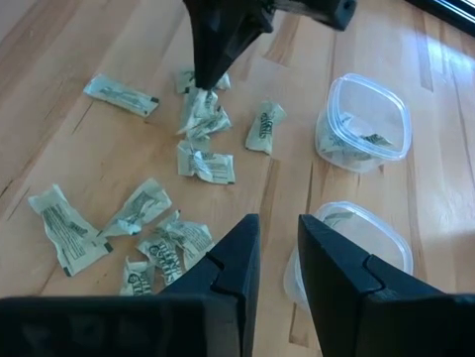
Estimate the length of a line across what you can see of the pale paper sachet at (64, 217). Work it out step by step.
Physical span ≈ 5.9 cm
Edge pixels: (49, 190), (90, 264)
Apparent span = √((90 − 49)² + (264 − 190)²) = 85 px
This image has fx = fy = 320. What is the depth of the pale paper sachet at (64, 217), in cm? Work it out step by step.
Depth = focal length × physical span ÷ apparent span = 320 × 5.9 ÷ 85 = 22.2 cm
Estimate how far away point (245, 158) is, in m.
0.30
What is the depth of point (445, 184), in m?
0.38
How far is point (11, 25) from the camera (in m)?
0.28
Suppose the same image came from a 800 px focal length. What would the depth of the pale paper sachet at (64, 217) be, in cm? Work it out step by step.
Depth = focal length × physical span ÷ apparent span = 800 × 5.9 ÷ 85 = 55.5 cm
